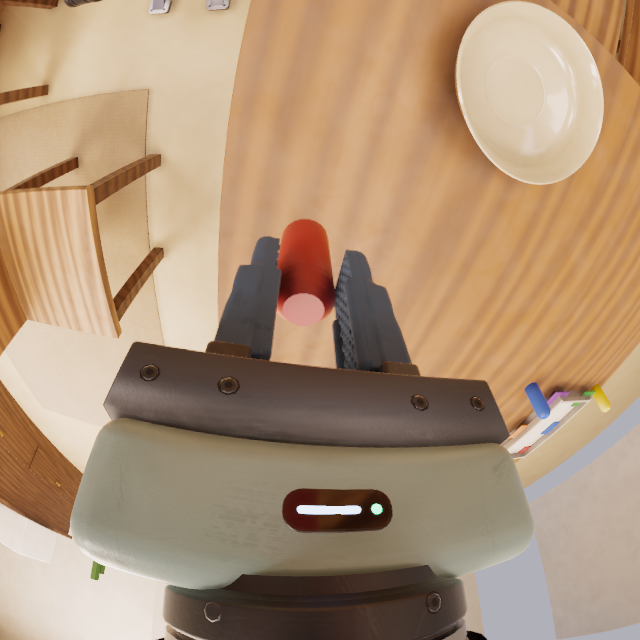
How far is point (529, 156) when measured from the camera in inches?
9.08

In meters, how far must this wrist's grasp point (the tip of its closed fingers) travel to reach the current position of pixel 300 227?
0.045

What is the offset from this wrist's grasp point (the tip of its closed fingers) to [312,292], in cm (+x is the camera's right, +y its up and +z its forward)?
(0.2, -1.4, -1.1)

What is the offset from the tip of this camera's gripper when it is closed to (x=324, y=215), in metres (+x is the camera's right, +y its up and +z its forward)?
(0.011, 0.080, 0.148)

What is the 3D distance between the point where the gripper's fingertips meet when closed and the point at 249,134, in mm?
181

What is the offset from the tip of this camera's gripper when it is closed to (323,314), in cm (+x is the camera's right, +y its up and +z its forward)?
(0.8, -2.4, -0.3)

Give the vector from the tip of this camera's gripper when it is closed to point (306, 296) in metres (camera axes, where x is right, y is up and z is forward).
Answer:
(0.000, -0.015, -0.011)

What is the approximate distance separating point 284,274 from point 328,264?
0.028 metres

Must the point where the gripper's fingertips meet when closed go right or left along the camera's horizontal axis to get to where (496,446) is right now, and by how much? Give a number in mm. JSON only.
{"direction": "right", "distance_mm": 48}

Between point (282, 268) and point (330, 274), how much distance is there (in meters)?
0.025

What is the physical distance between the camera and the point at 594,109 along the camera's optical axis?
6.46 inches

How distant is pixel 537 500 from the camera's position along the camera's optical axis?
5252 mm

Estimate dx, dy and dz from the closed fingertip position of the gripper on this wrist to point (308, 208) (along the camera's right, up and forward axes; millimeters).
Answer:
(-6, 86, 143)

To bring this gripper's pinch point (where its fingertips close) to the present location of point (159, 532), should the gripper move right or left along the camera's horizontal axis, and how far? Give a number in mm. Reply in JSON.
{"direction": "left", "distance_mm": 19}

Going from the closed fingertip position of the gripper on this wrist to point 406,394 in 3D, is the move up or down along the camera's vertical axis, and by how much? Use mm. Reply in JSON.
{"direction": "down", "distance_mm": 44}

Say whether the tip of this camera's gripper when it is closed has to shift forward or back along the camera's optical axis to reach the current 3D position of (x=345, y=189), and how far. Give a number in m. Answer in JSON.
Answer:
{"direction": "forward", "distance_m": 0.130}

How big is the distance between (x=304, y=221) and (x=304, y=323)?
0.253ft

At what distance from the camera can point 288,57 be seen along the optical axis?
19.5 cm

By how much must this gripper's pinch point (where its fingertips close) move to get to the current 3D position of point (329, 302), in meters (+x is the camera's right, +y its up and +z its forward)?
(0.011, -0.018, -0.003)

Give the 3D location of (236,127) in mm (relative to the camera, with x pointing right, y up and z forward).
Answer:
(-77, 177, 236)
